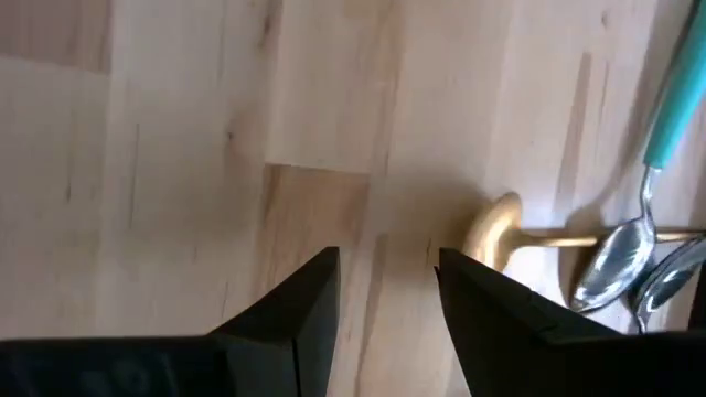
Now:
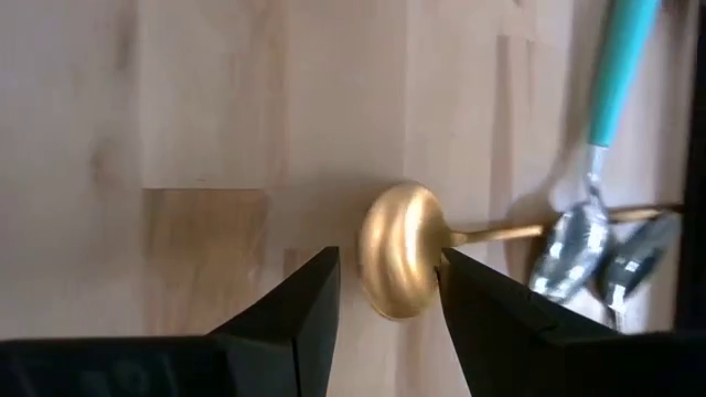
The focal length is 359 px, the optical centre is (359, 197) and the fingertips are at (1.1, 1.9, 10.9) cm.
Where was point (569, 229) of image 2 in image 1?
[616, 244]
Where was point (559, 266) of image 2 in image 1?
[600, 277]
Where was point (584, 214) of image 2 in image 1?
[635, 231]
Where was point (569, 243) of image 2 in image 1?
[614, 257]
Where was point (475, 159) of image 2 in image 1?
[547, 168]
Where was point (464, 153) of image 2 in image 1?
[538, 162]
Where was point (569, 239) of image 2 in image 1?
[615, 254]
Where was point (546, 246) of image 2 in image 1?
[593, 257]
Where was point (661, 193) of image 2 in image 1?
[697, 218]
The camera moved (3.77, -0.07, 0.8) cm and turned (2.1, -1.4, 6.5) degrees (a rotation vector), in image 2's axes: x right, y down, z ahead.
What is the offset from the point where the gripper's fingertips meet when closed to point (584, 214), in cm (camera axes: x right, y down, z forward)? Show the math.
Match in image 1: (635, 231)
Lens distortion: small
With the camera's turn undone = (635, 231) rotated by (-2.1, 1.4, -6.5) degrees = (653, 212)
Shift in x = 653 - 584 = 69 px
Pixels from centre = 653 - 359 = 294 px
Depth = (focal length · move right - pixels from centre · move ahead) / shift = (359 · 3.77 - 294 · 0.8) / 69 = (1353.43 - 235.2) / 69 = 1118.23 / 69 = 16.2 cm
Right of the camera = (x - centre x) · depth / focal length = (584 - 359) · 16.2 / 359 = 10.2 cm
Down from the camera = (y - centre y) · depth / focal length = (214 - 197) · 16.2 / 359 = 0.8 cm
Offset = (right, down, depth) - fingertips = (10.2, 0.8, 16.2) - (1.1, 1.9, 10.9) = (9.1, -1.1, 5.3) cm
Would the fingertips close on that exact spot? no
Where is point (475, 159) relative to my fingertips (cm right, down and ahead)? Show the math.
Match in image 1: (547, 168)
Lens distortion: small
With the camera's turn undone = (547, 168) rotated by (-2.1, 1.4, -6.5) degrees = (554, 159)
Shift in x = 554 - 475 = 79 px
Pixels from centre = 554 - 359 = 195 px
Depth = (focal length · move right - pixels from centre · move ahead) / shift = (359 · 3.77 - 195 · 0.8) / 79 = (1353.43 - 156) / 79 = 1197.43 / 79 = 15.2 cm
Right of the camera = (x - centre x) · depth / focal length = (475 - 359) · 15.2 / 359 = 4.9 cm
Down from the camera = (y - centre y) · depth / focal length = (159 - 197) · 15.2 / 359 = -1.6 cm
Offset = (right, down, depth) - fingertips = (4.9, -1.6, 15.2) - (1.1, 1.9, 10.9) = (3.8, -3.5, 4.3) cm
Would the fingertips close on that exact spot? no
